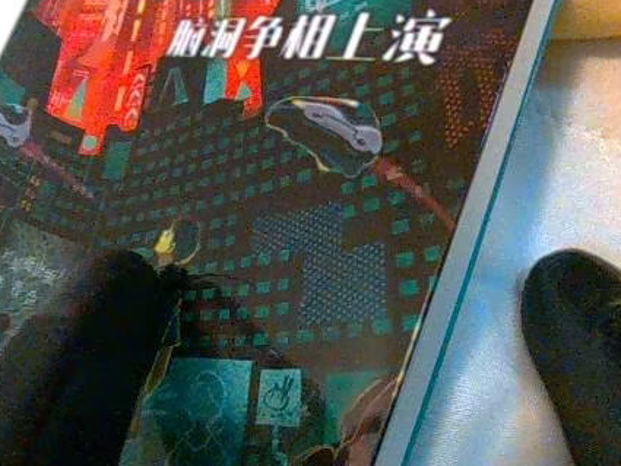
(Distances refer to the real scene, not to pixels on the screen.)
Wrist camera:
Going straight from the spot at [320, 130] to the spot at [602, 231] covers 1.9 inches.
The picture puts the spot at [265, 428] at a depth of 3.5 inches.
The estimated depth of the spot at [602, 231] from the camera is 3.7 inches.
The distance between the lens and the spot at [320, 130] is 4.0 inches.
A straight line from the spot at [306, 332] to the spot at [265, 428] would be 0.6 inches long.
